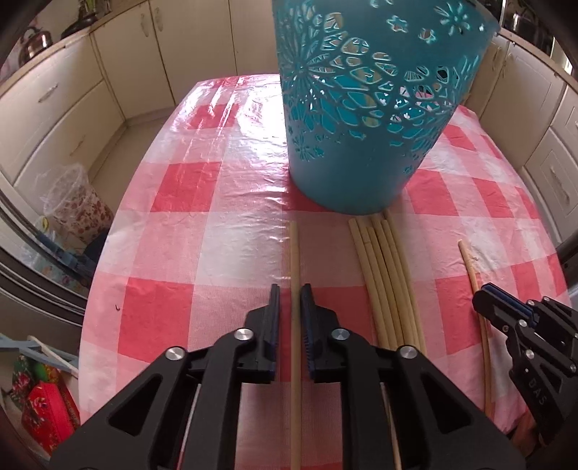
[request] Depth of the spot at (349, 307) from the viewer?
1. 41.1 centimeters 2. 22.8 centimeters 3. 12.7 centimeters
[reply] 3
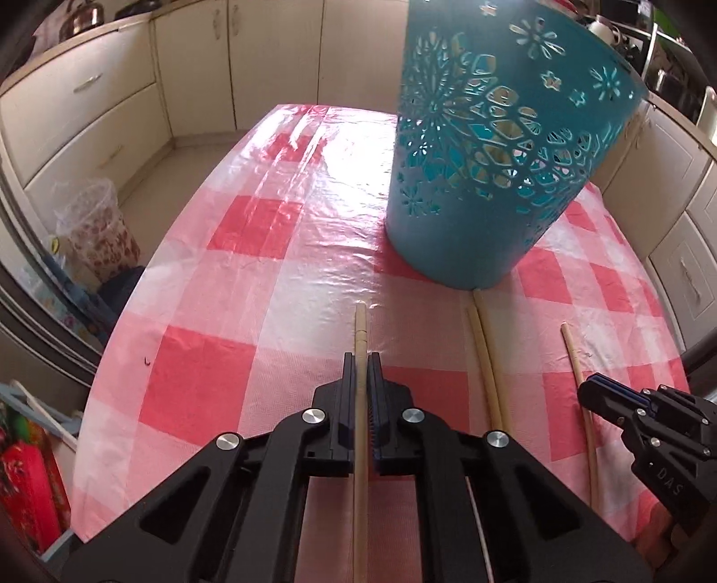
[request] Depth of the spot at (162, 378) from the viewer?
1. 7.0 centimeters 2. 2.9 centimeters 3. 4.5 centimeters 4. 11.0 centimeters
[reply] 4
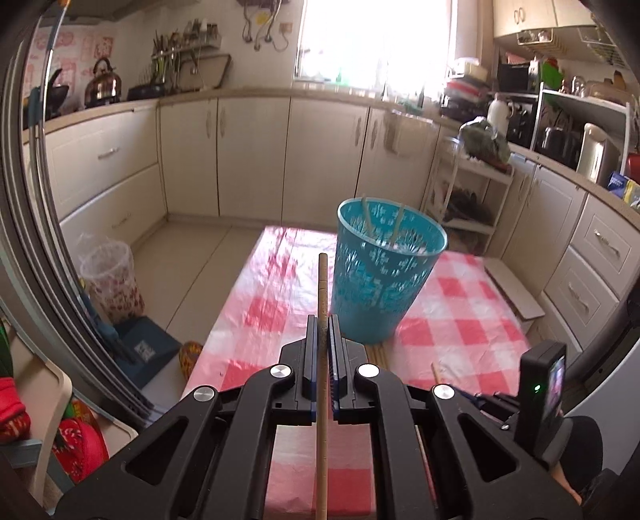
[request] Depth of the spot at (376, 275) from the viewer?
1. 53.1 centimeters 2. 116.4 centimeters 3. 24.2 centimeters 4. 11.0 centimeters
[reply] 3
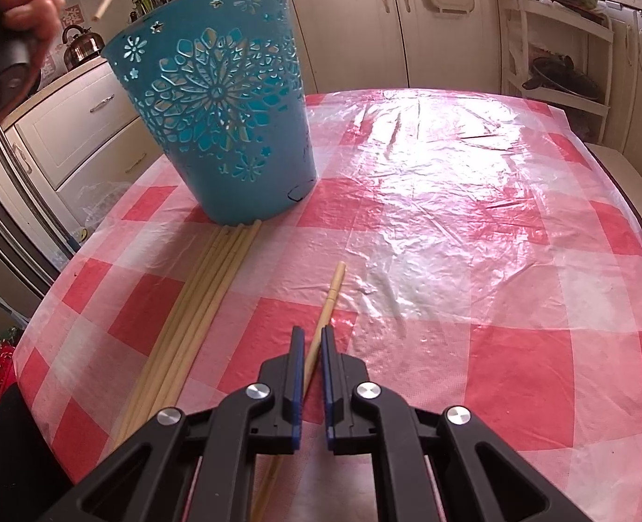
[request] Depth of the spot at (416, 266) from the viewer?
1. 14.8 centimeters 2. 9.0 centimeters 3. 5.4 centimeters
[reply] 1
